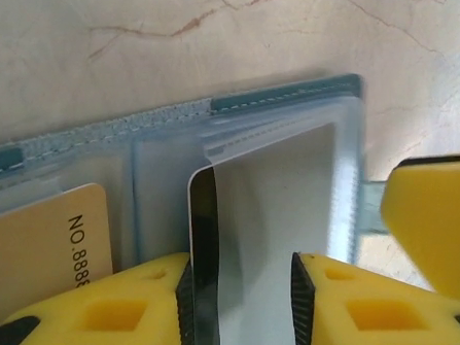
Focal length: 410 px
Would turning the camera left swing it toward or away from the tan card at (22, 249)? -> toward
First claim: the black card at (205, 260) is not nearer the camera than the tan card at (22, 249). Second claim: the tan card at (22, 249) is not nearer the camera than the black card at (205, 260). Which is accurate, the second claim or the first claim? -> the first claim
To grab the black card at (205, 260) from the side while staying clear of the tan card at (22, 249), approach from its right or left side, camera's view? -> right
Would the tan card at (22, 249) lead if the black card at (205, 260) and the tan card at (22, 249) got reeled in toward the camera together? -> yes
